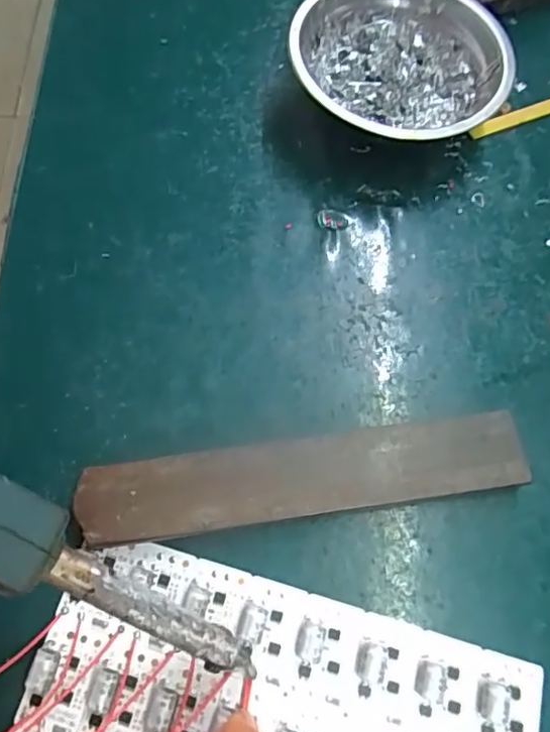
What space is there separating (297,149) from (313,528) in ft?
0.704

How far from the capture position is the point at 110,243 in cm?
31.0

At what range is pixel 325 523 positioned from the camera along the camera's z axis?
27.0 cm

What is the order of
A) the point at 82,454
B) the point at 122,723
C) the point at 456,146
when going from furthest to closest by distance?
the point at 456,146
the point at 82,454
the point at 122,723

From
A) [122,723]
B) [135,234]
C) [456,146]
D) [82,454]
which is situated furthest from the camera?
[456,146]

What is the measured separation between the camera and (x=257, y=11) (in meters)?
0.375

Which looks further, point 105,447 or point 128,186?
point 128,186

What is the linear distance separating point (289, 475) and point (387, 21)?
0.286 meters

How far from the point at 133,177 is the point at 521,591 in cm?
28.7

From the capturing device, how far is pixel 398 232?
0.323 meters

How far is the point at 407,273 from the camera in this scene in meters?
0.316

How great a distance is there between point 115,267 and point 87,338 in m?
0.043

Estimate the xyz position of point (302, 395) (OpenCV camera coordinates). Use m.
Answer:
(0.013, 0.015, 0.289)

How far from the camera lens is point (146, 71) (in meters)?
0.356

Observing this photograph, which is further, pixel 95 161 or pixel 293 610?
pixel 95 161

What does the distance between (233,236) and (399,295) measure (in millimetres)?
96

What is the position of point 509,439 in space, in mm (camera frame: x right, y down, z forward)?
(107, 33, 270)

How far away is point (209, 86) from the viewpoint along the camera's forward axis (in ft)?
1.153

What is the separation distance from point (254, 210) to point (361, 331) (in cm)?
9.3

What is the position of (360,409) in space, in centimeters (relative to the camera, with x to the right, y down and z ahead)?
(4.2, 2.1, 28.7)

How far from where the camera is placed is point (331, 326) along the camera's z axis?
302 millimetres

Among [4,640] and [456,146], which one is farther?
[456,146]

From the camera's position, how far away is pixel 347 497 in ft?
0.844
